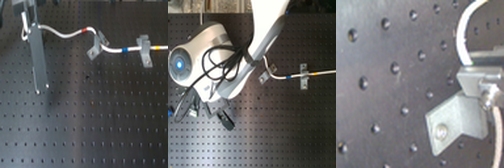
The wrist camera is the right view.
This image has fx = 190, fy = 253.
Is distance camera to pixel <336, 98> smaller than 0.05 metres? no
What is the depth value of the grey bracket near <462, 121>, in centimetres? 16.5
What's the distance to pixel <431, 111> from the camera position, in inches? 5.9
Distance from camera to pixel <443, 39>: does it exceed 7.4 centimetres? yes
